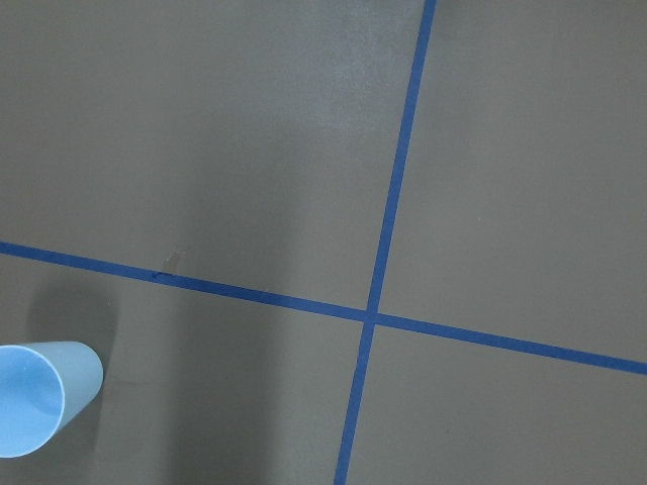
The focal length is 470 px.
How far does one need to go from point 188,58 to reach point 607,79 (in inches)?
14.93

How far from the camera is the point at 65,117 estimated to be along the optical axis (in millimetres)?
413

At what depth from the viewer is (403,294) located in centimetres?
41.0

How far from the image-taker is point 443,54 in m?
0.42

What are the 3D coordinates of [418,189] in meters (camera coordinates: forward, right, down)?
(0.415, 0.084, -0.046)

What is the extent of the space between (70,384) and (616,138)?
1.625ft

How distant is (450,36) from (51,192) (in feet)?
1.25

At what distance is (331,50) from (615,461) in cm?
44.1

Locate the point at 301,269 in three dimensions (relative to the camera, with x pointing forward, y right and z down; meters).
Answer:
(0.409, -0.019, 0.025)

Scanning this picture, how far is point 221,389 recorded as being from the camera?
0.40 m

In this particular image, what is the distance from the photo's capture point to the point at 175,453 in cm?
40.0

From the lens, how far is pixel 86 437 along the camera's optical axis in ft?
1.32

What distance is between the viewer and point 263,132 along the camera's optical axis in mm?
415

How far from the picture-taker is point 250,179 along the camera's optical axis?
1.354 feet

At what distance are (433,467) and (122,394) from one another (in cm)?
27.5

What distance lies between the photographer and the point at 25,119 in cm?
41.2

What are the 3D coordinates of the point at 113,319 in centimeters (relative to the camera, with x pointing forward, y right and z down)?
(40.6, -18.3, 6.9)

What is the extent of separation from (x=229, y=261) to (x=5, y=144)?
224 mm
